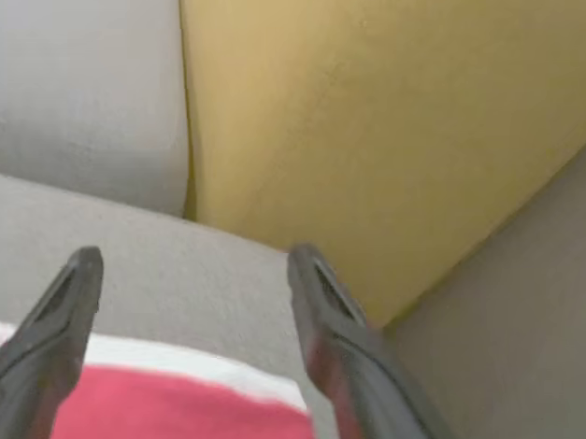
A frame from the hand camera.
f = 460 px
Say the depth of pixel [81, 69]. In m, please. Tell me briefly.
That's 0.483 meters.

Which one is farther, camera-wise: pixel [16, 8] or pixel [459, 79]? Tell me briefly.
Pixel [16, 8] is further away.

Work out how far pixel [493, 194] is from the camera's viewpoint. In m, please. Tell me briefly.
Maybe 0.521 meters.

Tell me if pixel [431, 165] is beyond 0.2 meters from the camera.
Yep

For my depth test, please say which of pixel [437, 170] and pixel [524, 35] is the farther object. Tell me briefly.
Pixel [437, 170] is deeper.

